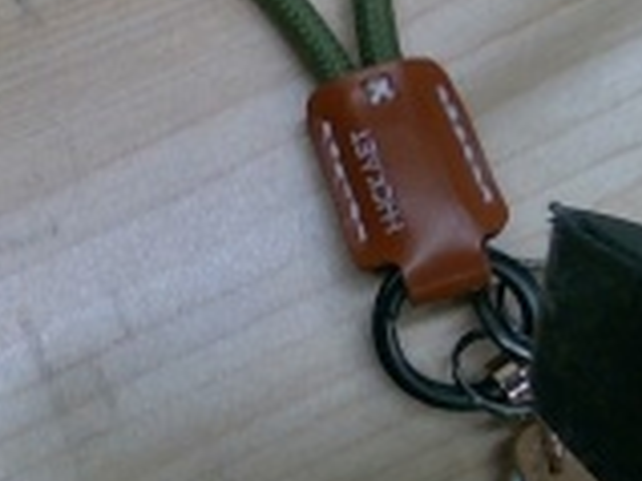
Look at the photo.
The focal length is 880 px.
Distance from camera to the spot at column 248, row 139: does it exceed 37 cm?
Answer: No
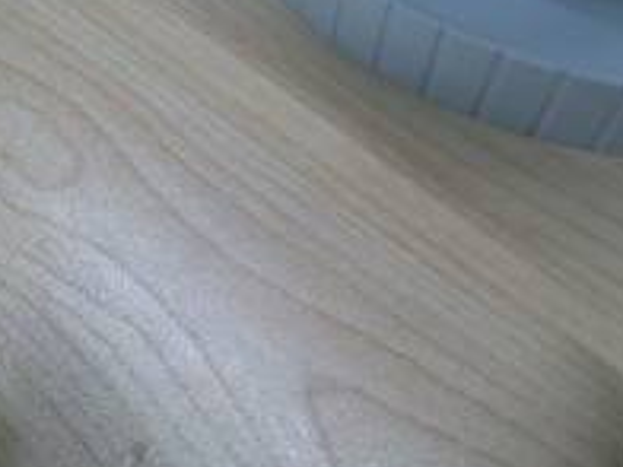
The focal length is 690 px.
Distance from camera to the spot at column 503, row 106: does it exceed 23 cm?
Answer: No
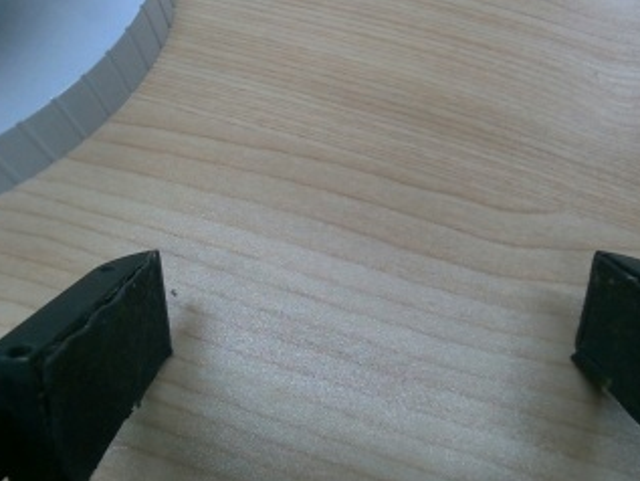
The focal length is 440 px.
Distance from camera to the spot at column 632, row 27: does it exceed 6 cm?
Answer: Yes
